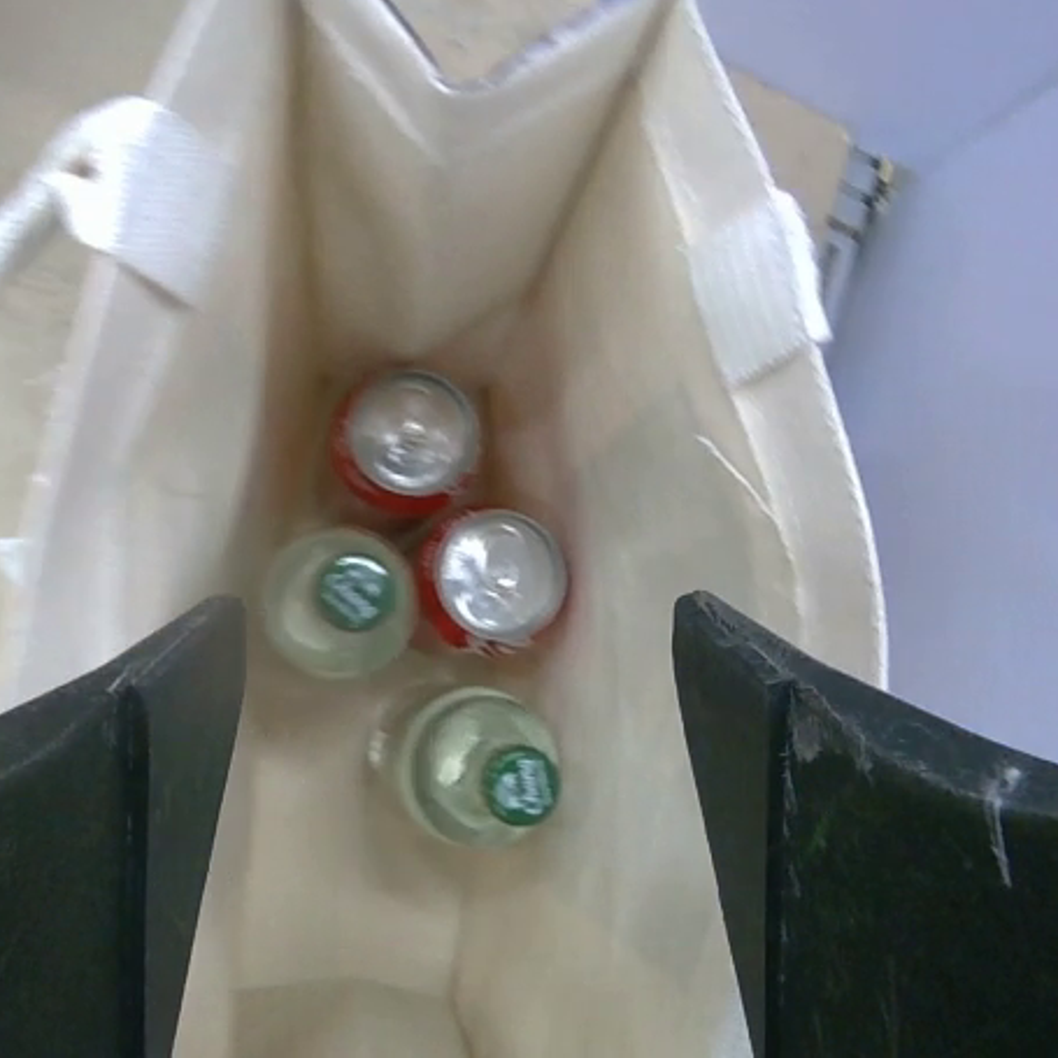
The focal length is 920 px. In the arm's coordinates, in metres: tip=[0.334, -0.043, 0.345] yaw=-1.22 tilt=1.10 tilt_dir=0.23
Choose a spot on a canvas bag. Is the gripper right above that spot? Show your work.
Canvas bag: at (561, 231)
Where the gripper would land: (345, 653)
Error right in the image ≈ 0.074 m
Error up in the image ≈ 0.156 m
Image right, in the arm's axes = (cos(yaw), sin(yaw)) = (cos(-1.22), sin(-1.22)) = (0.344, -0.939)
Image up, in the arm's axes = (-sin(yaw), cos(yaw)) = (0.939, 0.344)
Move = error right · image right + error up · image up = 0.074 · (0.344, -0.939) + 0.156 · (0.939, 0.344) = (0.172, -0.016) m
Goal = tip + move = (0.334, -0.043) + (0.172, -0.016) = (0.506, -0.059) m
Length of the move = √(0.172² + (-0.016)²) = 0.173 m
Lined up (within 0.02 m)? 0.173 ≥ 0.02, so no
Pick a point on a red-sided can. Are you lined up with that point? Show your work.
Red-sided can: at (489, 568)
Where the gripper would land: (345, 653)
Error right in the image ≈ 0.062 m
Error up in the image ≈ 0.037 m
Image right, in the arm's axes = (cos(yaw), sin(yaw)) = (cos(-1.22), sin(-1.22)) = (0.344, -0.939)
Image up, in the arm's axes = (-sin(yaw), cos(yaw)) = (0.939, 0.344)
Move = error right · image right + error up · image up = 0.062 · (0.344, -0.939) + 0.037 · (0.939, 0.344) = (0.056, -0.045) m
Goal = tip + move = (0.334, -0.043) + (0.056, -0.045) = (0.390, -0.088) m
Length of the move = √(0.056² + (-0.045)²) = 0.072 m
Lined up (within 0.02 m)? 0.072 ≥ 0.02, so no
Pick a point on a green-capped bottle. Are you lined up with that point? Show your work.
Green-capped bottle: at (340, 587)
Where the gripper would land: (345, 653)
Error right in the image ≈ -0.004 m
Error up in the image ≈ 0.022 m
Image right, in the arm's axes = (cos(yaw), sin(yaw)) = (cos(-1.22), sin(-1.22)) = (0.344, -0.939)
Image up, in the arm's axes = (-sin(yaw), cos(yaw)) = (0.939, 0.344)
Move = error right · image right + error up · image up = -0.004 · (0.344, -0.939) + 0.022 · (0.939, 0.344) = (0.019, 0.011) m
Goal = tip + move = (0.334, -0.043) + (0.019, 0.011) = (0.353, -0.032) m
Length of the move = √(0.019² + 0.011²) = 0.022 m
Lined up (within 0.02 m)? 0.022 ≥ 0.02, so no
